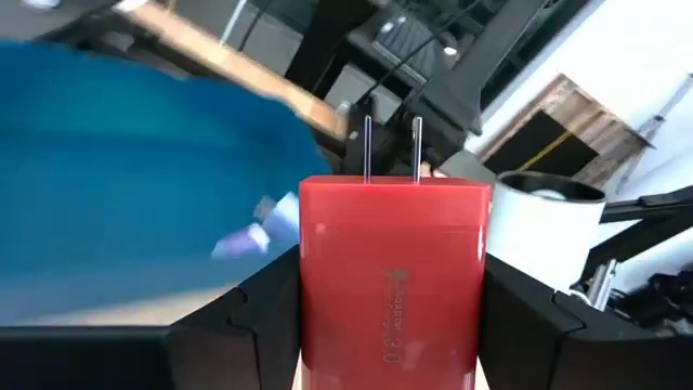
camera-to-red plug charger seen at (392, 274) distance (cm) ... 9.0
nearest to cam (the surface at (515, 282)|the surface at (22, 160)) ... surface at (515, 282)
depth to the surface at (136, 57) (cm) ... 38.2
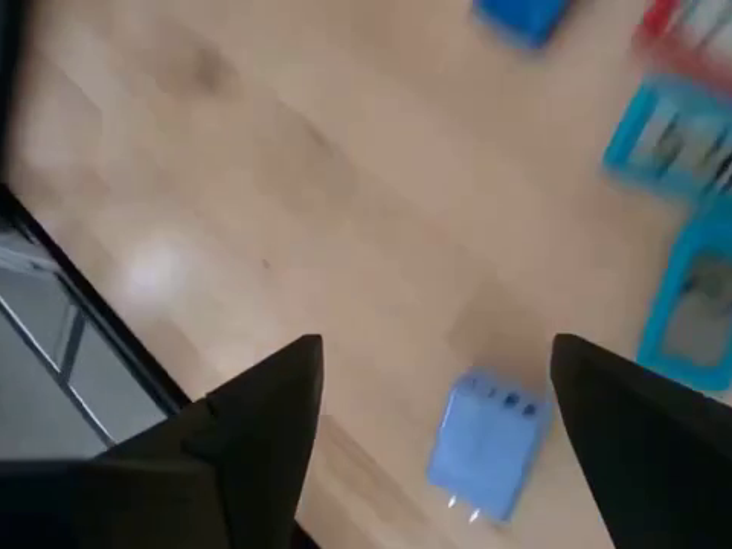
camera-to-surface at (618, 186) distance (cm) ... 19.7
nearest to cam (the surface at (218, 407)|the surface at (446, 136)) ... surface at (218, 407)
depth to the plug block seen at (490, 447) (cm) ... 22.0
